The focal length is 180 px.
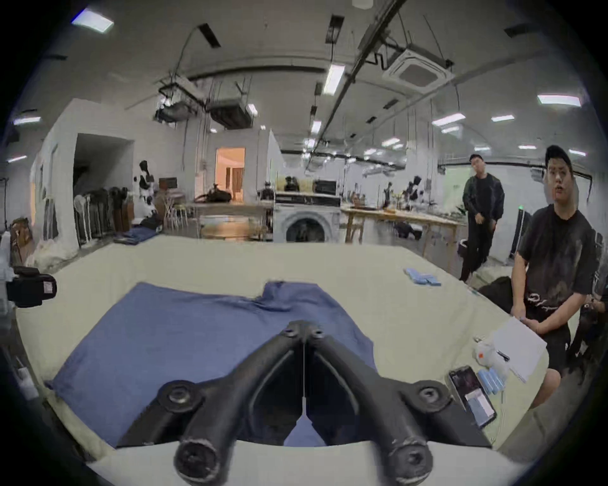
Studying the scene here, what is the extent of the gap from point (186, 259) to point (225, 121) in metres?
5.89

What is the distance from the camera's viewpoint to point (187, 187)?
5072 mm

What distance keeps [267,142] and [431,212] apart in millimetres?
5616

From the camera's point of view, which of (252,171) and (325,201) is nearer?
(325,201)

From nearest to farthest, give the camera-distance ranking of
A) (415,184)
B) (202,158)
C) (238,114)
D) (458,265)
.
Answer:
(458,265) → (415,184) → (238,114) → (202,158)

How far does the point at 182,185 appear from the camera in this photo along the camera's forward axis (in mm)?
5022

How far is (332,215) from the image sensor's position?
60.82 inches

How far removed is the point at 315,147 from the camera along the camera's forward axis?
24.768 feet

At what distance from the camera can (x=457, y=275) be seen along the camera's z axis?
197.9 centimetres

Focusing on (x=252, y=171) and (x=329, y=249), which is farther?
(x=252, y=171)

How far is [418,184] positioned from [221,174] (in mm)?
6358

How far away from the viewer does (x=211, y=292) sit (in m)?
0.49

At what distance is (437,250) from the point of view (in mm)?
3170

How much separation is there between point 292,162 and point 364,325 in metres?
8.27

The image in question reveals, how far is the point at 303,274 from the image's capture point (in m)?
0.67

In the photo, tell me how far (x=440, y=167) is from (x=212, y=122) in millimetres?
8680

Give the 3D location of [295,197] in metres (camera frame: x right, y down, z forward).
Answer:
(-0.072, -0.383, 1.490)

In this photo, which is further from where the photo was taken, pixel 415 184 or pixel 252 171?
pixel 252 171

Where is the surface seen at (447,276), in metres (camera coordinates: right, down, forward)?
(0.692, 0.162, 0.678)

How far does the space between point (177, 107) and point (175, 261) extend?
5.71m

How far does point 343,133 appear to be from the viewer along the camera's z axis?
24.293 ft

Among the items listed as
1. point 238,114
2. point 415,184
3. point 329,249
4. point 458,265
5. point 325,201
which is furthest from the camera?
point 238,114

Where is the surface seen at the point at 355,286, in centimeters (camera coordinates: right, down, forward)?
(17.7, 15.1, 59.3)
